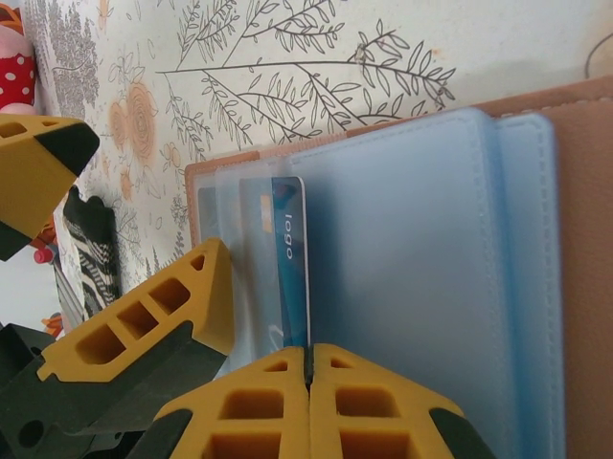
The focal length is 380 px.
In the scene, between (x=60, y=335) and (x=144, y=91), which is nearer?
(x=144, y=91)

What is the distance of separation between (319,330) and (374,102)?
0.065 metres

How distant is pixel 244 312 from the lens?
138 millimetres

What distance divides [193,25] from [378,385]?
14.8 centimetres

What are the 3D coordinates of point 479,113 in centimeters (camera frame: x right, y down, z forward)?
(3.0, -2.0, 6.5)

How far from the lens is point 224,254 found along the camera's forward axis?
0.448 feet

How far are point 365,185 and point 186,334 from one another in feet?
0.221

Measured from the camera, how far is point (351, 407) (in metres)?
0.073

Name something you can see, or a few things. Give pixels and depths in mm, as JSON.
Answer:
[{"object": "blue credit card", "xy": [288, 244], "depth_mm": 99}]

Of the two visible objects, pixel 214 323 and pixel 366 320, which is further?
pixel 214 323

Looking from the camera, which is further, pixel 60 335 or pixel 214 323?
pixel 60 335

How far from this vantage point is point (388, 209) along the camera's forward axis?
8.3 centimetres

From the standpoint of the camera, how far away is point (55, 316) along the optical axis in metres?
0.636

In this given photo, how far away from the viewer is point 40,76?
1.342 feet

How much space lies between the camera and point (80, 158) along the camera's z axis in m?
0.178

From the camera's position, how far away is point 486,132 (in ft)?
0.206

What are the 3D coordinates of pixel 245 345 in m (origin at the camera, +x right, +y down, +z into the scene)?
(-0.023, 0.044, 0.141)

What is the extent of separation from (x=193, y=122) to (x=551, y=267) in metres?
0.146
